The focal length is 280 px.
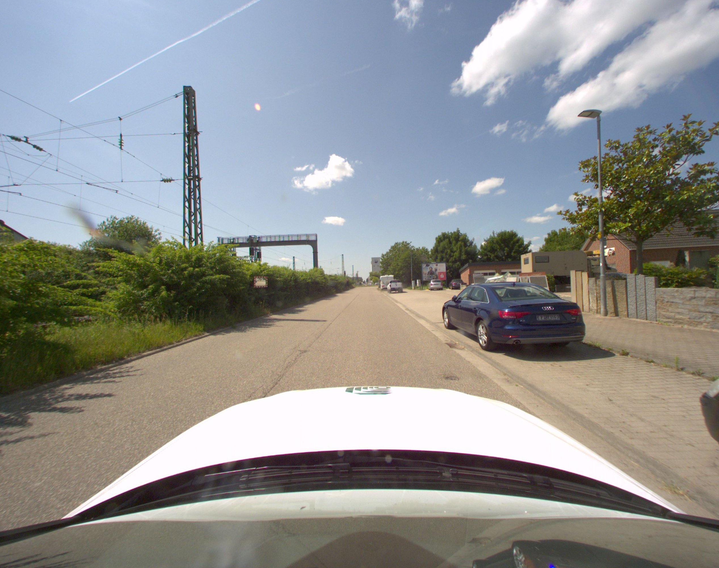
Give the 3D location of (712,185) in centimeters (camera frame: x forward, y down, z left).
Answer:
(739, -268, -966)

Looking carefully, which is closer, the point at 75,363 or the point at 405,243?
the point at 75,363

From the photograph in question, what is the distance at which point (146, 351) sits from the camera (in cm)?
621

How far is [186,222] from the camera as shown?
13179 millimetres

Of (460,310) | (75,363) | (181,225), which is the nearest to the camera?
(75,363)

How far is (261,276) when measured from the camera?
14637mm

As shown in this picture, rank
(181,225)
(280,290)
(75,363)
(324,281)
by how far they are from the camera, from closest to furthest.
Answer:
(75,363) < (181,225) < (280,290) < (324,281)

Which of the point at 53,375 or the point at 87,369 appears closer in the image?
the point at 53,375

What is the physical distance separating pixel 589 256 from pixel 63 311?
2981 centimetres

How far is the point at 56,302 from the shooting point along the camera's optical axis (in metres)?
5.12

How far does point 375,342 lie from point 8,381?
612 cm

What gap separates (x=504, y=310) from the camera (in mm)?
5312

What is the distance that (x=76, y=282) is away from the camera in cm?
542

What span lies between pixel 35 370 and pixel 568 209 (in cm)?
1430

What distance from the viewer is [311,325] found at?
398 inches

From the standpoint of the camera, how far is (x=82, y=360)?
16.3ft

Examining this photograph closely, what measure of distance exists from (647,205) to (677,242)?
20.6 meters

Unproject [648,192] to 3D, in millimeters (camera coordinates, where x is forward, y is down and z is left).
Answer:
(7997, -2679, -8541)

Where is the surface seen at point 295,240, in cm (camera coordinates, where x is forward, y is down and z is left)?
(4478, -689, 1033)

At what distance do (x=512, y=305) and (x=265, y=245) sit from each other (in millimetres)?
44251

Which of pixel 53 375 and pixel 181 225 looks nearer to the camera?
pixel 53 375

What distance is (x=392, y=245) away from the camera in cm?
6290

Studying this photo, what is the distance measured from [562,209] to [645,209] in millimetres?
2312
